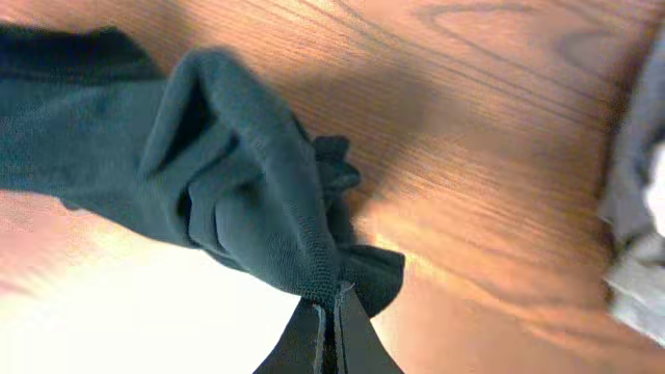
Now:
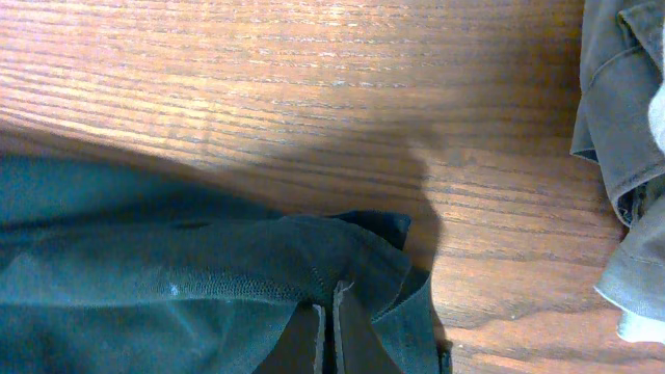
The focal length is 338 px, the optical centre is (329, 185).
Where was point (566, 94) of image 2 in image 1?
[596, 187]
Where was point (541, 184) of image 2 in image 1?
[576, 231]
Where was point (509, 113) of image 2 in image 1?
[565, 189]
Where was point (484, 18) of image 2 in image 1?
[560, 137]
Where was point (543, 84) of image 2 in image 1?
[585, 179]
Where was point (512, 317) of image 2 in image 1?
[548, 304]
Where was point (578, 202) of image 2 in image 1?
[594, 246]
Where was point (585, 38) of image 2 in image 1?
[616, 161]
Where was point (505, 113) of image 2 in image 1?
[563, 189]
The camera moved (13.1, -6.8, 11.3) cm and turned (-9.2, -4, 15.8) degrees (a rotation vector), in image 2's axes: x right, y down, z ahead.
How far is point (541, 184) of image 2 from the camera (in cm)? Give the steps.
Match in image 1: (576, 231)
Lens distortion: small
With the camera's turn undone = (576, 231) rotated by (9.2, 4, -15.8) degrees = (612, 101)
Shift in y = 101 - 184 = -83 px
Pixels from centre = 101 - 185 = -84 px
Depth = (focal length × move down - pixels from centre × move ahead) / shift = (338 × (-6.8) - (-84) × 11.3) / (-83) = (-2298.4 - (-949.2)) / (-83) = -1349.2 / (-83) = 16.3 cm
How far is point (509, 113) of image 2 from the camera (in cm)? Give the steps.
Match in image 1: (565, 189)
Lens distortion: small
With the camera's turn undone = (565, 189) rotated by (9.2, 4, -15.8) degrees = (593, 60)
Shift in x = 593 - 509 = 84 px
Pixels from centre = 593 - 329 = 264 px
Depth = (focal length × move right - pixels from centre × move ahead) / shift = (338 × 13.1 - 264 × 11.3) / 84 = (4427.8 - 2983.2) / 84 = 1444.6 / 84 = 17.2 cm
